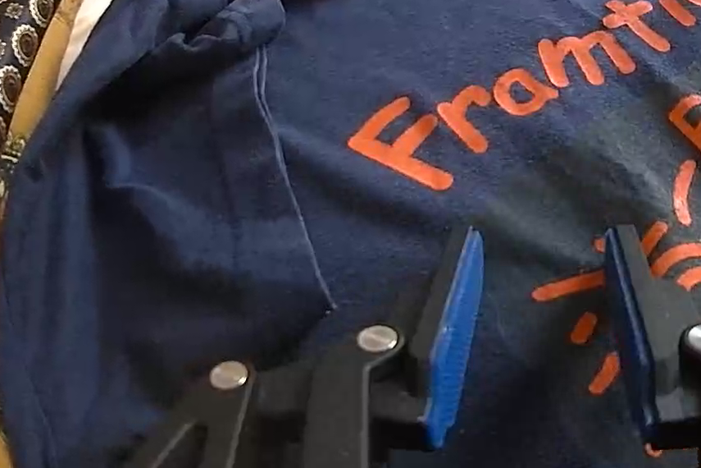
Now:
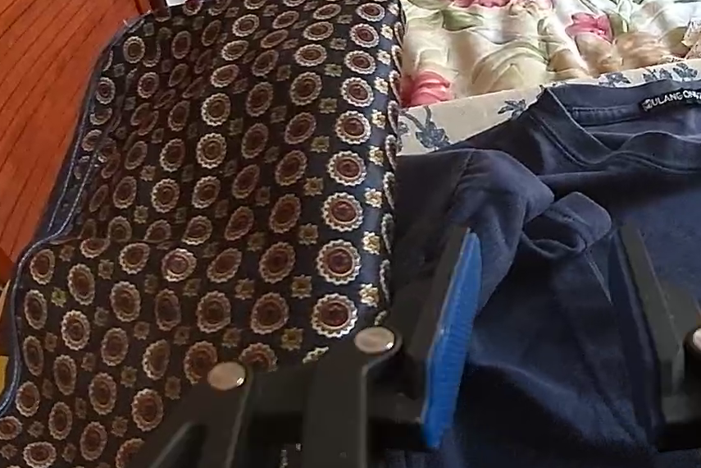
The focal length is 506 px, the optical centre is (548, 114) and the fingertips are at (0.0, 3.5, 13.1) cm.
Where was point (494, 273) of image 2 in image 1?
[110, 66]
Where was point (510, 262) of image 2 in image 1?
[136, 55]
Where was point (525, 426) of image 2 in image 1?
[144, 255]
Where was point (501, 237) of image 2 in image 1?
[127, 30]
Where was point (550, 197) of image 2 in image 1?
out of view
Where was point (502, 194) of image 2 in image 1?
out of view
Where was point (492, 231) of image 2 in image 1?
[119, 25]
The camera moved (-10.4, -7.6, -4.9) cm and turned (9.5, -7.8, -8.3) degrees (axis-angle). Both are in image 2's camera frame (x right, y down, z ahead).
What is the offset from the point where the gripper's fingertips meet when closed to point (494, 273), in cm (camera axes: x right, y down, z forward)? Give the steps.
In image 1: (110, 66)
Lens distortion: too large to triangulate
Depth ~ 18.9 cm
Right of the camera ~ -2.1 cm
Down from the camera ~ 6.2 cm
From the fingertips = (right, down, depth) - fingertips = (-2.1, 6.2, 18.9) - (0.0, 3.5, 13.1) = (-2.1, 2.7, 5.8) cm
Between the fingers? no
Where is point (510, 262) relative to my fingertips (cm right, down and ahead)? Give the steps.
In image 1: (136, 55)
Lens distortion: too large to triangulate
Depth ~ 19.8 cm
Right of the camera ~ -1.6 cm
Down from the camera ~ 6.0 cm
From the fingertips = (right, down, depth) - fingertips = (-1.6, 6.0, 19.8) - (0.0, 3.5, 13.1) = (-1.6, 2.5, 6.7) cm
Between the fingers? no
